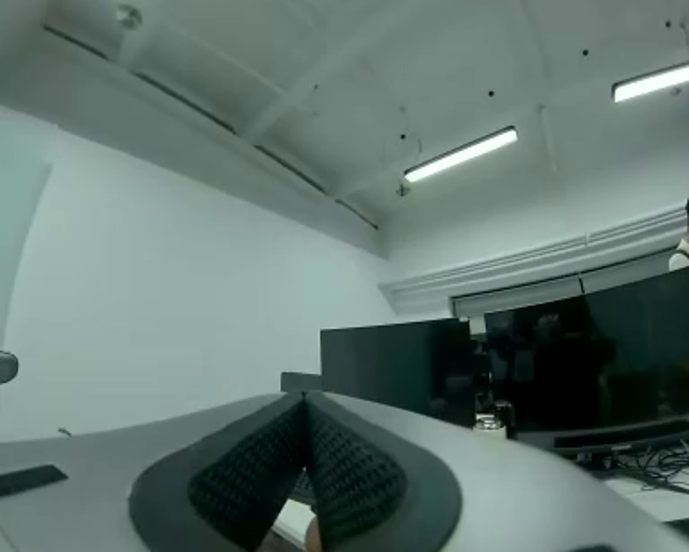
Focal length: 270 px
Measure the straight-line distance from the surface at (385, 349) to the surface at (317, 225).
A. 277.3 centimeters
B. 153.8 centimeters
A
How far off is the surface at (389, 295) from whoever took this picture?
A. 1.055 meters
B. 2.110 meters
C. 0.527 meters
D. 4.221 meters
D
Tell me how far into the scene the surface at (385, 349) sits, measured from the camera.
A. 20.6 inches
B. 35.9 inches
B
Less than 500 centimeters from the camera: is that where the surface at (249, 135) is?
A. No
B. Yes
B
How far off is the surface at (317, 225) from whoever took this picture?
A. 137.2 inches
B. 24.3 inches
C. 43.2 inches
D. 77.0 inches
A
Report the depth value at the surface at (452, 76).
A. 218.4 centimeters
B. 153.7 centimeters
A
